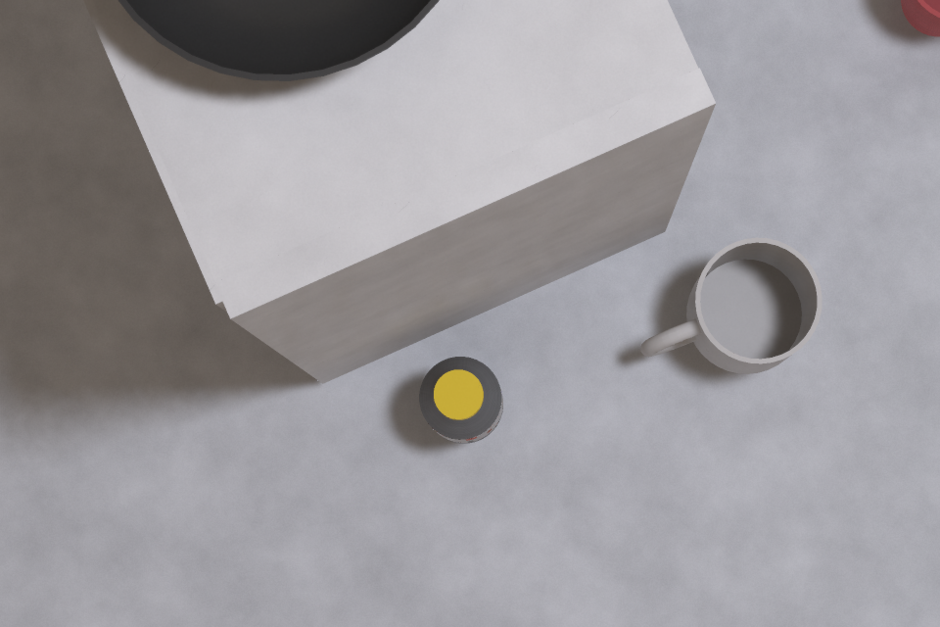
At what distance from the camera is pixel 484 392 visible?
1571mm

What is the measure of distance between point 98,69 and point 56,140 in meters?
0.055

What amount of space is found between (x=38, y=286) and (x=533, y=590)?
0.377 metres

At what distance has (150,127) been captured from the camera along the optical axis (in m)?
1.187

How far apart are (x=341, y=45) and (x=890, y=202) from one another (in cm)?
60.9

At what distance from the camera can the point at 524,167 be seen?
1.180 m

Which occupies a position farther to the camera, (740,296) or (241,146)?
(740,296)

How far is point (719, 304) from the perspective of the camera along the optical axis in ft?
5.465

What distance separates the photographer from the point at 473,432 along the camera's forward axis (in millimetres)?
1584

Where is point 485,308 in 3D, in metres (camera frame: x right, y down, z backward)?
(0.010, -0.003, -1.649)

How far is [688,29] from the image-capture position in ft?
5.531

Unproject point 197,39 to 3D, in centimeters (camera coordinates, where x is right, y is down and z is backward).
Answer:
(-12.3, -12.3, -116.1)

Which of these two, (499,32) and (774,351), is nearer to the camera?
(499,32)

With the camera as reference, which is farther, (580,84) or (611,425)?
(611,425)

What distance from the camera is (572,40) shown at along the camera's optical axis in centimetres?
118.5

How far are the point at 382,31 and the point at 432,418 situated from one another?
18.33 inches

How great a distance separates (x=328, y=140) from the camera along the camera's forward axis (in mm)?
1184
